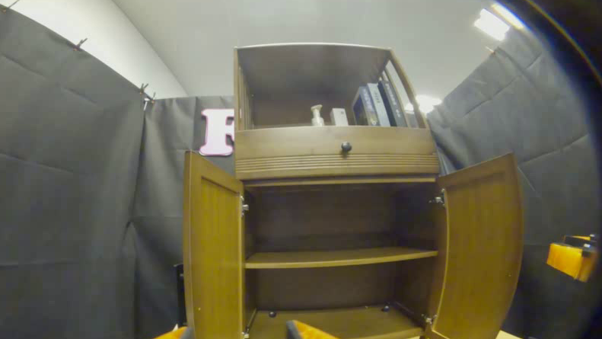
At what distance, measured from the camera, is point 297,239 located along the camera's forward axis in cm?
91.8

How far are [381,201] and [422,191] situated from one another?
0.252m

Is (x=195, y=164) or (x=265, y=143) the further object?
(x=265, y=143)

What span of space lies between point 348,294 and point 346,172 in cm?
62.8

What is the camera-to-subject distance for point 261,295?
82.5 cm

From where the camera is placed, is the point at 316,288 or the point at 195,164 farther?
the point at 316,288

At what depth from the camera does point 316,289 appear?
0.878m

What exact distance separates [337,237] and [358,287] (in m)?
0.273

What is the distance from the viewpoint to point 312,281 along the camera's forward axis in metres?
0.886

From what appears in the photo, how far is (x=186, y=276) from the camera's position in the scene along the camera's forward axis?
1.084 ft

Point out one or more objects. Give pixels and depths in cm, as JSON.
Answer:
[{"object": "wooden shoe cabinet", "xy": [336, 154], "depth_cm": 66.7}, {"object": "bottom shelf", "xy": [336, 325], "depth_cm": 69.2}]

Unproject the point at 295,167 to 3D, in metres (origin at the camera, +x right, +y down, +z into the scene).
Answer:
(-0.014, -0.007, 0.656)

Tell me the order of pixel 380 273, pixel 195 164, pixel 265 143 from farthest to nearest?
1. pixel 380 273
2. pixel 265 143
3. pixel 195 164

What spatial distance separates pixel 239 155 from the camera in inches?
26.21

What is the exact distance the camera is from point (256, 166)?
0.656 m

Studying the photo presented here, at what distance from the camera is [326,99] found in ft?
3.671

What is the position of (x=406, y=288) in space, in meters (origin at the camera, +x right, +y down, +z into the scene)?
(0.447, 0.482, 0.784)

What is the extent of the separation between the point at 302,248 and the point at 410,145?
0.589 m
